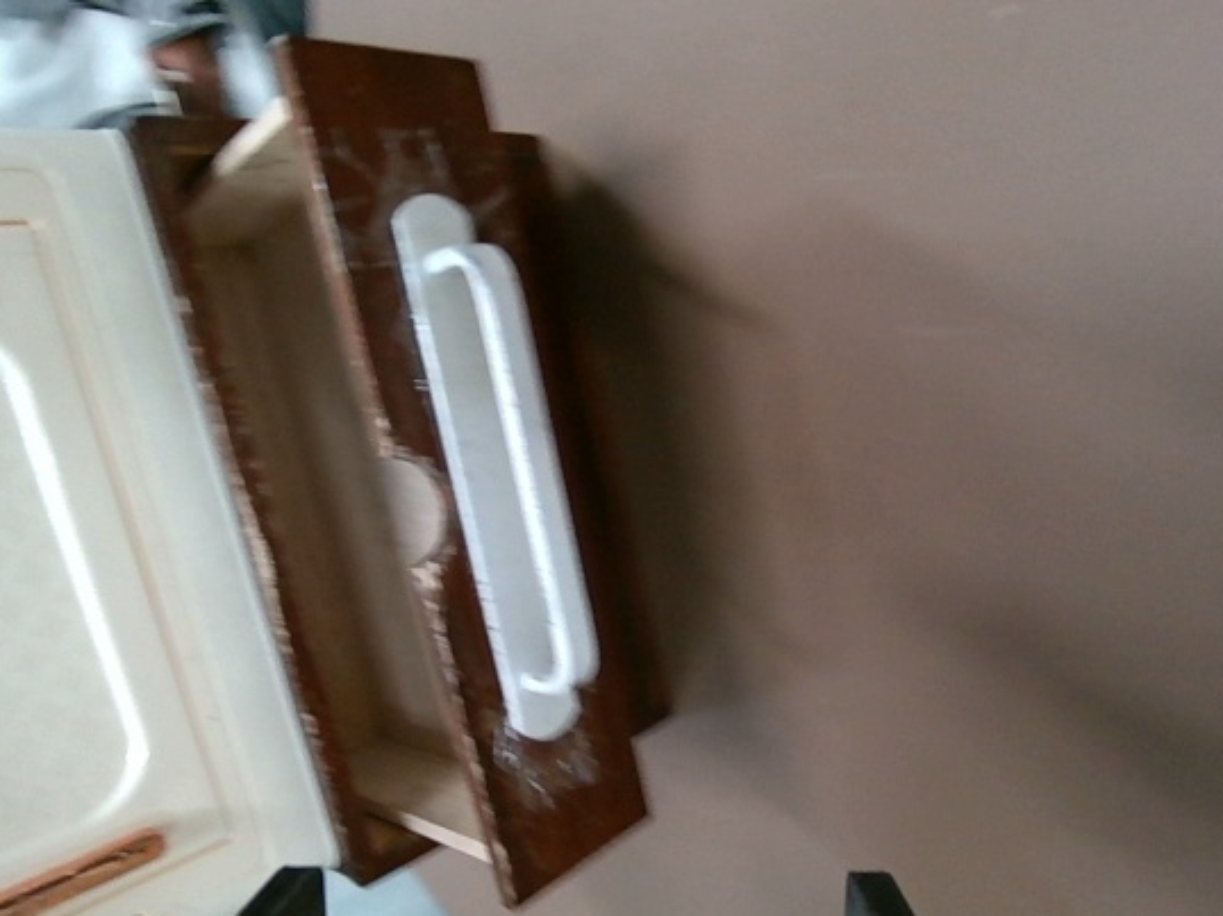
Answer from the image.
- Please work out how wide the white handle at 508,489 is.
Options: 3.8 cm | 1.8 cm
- 3.8 cm
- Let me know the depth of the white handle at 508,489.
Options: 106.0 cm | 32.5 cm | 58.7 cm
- 32.5 cm
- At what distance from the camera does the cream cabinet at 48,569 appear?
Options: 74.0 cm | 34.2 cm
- 34.2 cm
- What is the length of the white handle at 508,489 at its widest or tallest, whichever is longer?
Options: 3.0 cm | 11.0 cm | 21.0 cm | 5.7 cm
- 21.0 cm
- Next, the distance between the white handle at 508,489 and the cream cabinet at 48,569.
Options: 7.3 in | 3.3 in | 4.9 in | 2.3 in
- 7.3 in
